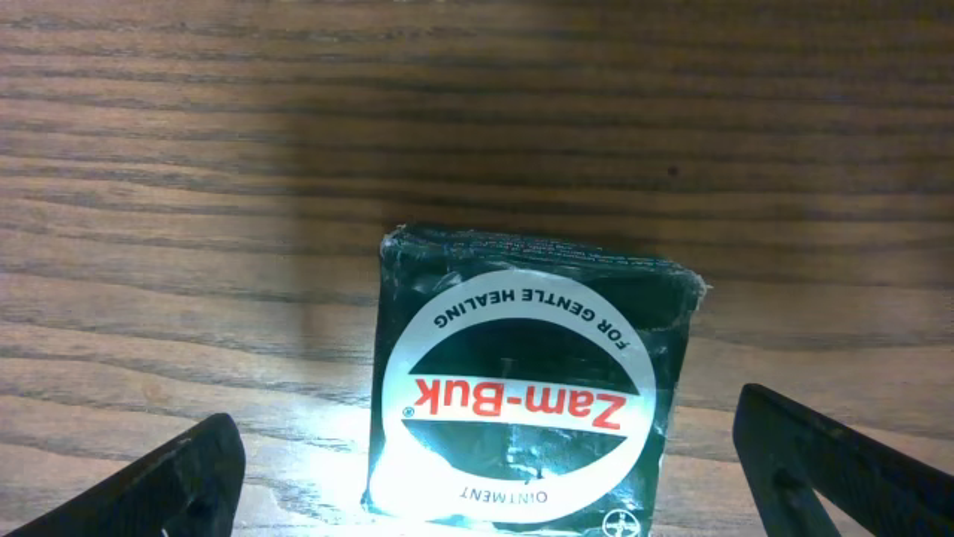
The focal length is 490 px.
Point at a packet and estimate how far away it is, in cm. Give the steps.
Pixel: (531, 337)
Endpoints: (375, 367), (671, 404)
Apparent size = sqrt((671 - 375)^2 + (404 - 367)^2) = 298 px
Physical size ≈ 6.0 cm
Depth = focal length * physical size / apparent size = 490 * 6.0 / 298 = 9.9 cm
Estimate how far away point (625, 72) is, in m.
0.109
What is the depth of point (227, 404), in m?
0.124
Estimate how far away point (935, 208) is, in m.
0.113
